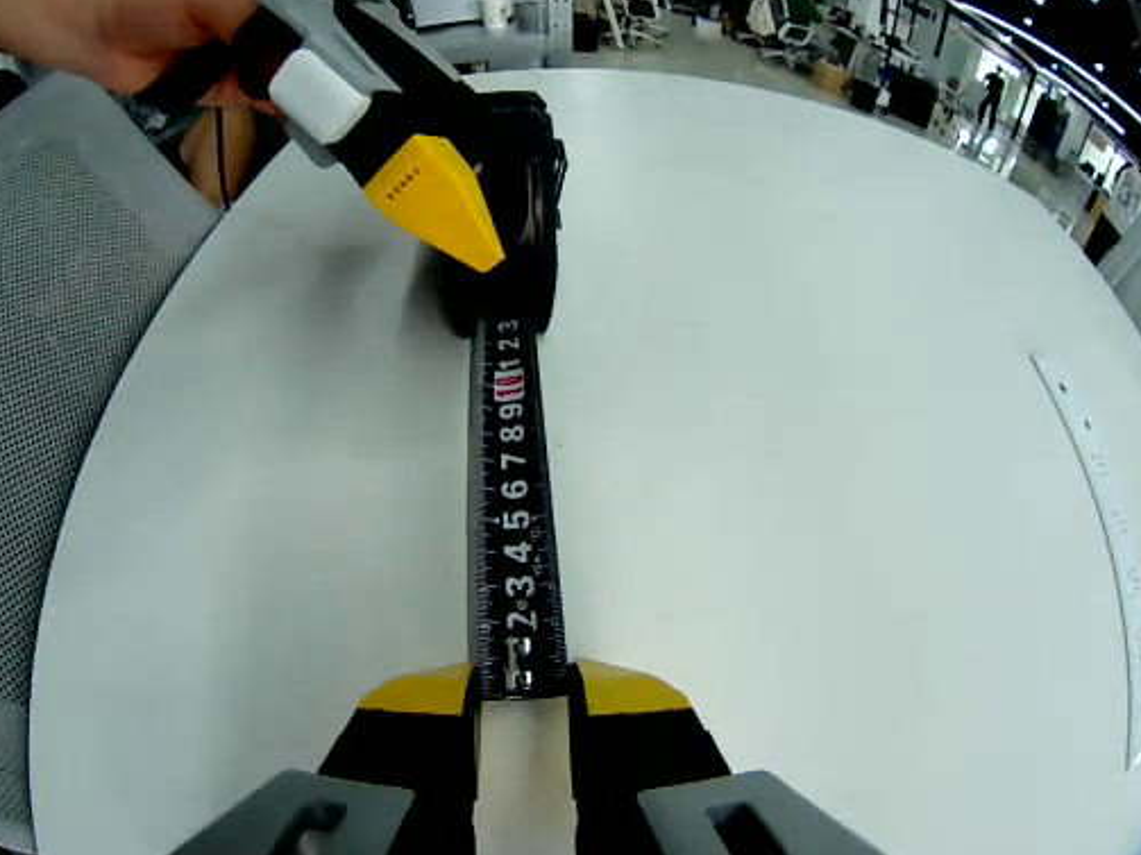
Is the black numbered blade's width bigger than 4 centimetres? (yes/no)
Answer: No.
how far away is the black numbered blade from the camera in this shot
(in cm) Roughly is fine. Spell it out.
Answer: Twelve centimetres.
